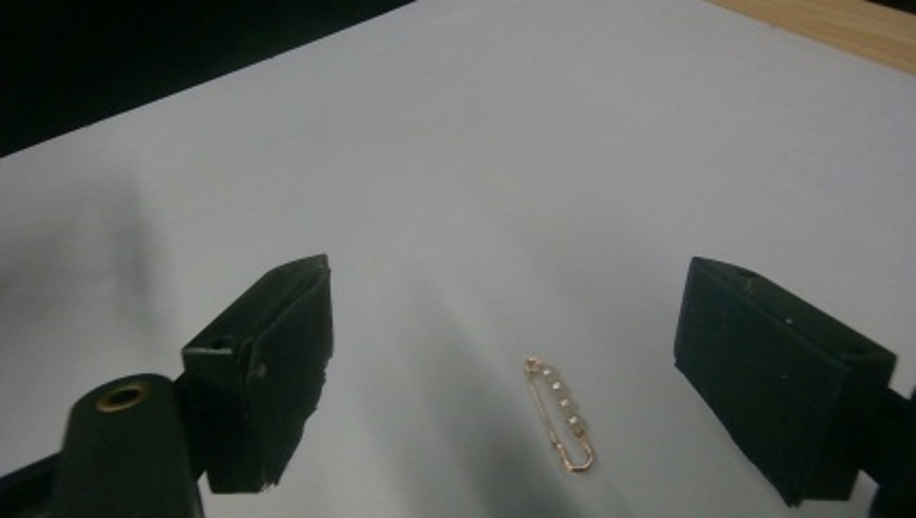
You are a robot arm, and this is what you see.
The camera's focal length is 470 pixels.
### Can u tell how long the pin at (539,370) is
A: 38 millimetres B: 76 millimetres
A

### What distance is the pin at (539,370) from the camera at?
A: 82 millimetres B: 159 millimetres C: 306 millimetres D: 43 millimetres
B

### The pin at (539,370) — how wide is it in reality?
11 millimetres.

